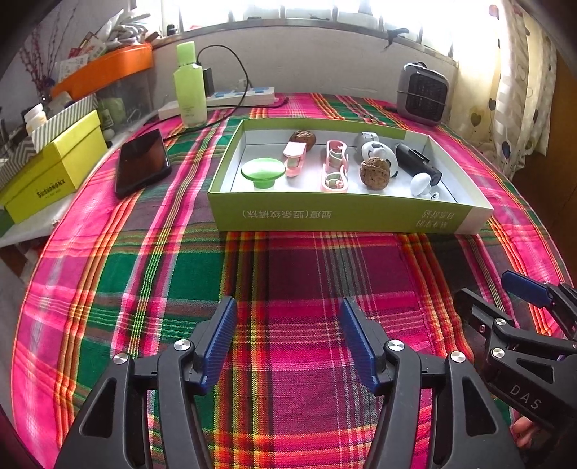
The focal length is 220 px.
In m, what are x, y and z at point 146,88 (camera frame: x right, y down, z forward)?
(-0.388, -0.428, 0.401)

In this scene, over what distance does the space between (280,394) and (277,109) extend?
1.303 feet

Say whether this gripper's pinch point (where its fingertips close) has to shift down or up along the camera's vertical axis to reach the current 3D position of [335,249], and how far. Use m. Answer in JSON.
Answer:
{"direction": "up", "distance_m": 0.032}

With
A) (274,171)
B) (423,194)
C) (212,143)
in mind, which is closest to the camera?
(274,171)

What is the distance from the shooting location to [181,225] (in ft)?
0.541

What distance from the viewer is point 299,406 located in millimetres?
89

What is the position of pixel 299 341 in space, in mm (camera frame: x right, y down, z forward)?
(6, 52, 112)

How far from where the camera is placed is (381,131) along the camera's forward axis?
22.8 centimetres

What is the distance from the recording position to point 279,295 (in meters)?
0.130

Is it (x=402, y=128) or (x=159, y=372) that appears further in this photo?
(x=402, y=128)

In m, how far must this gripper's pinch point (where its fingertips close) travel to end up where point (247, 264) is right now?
0.037

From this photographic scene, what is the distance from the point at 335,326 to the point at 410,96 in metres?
0.465

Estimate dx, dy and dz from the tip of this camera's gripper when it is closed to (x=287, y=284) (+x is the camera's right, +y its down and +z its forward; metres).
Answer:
(0.000, -0.011, 0.003)

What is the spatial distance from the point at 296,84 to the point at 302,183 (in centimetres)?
49.4

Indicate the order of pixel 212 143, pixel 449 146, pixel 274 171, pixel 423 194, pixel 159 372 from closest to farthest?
pixel 159 372 < pixel 274 171 < pixel 423 194 < pixel 212 143 < pixel 449 146

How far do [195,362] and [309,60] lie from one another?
66.6cm

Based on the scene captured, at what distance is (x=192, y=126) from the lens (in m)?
0.308

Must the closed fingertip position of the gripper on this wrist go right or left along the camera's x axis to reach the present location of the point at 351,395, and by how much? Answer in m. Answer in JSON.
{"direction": "right", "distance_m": 0.033}

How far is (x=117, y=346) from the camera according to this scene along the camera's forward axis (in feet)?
0.330

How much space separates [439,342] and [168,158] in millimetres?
309

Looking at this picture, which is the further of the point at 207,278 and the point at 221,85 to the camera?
the point at 221,85

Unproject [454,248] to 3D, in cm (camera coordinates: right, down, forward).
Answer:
(14.2, 0.2, 15.1)

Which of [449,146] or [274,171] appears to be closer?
[274,171]

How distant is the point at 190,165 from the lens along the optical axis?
22.6 cm

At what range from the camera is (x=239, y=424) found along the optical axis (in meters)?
0.082

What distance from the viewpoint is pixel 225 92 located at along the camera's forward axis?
37.9cm

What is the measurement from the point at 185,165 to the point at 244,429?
256mm
